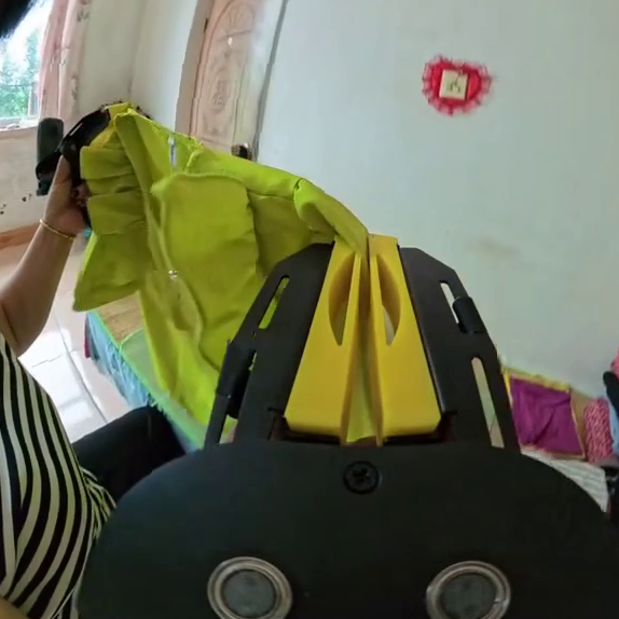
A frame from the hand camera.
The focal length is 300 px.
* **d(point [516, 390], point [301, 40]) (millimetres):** 2318
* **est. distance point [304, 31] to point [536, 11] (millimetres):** 1371
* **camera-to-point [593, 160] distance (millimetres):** 779
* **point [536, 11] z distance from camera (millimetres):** 613
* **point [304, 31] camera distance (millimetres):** 1352
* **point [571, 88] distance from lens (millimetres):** 707
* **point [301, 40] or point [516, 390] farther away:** point [301, 40]
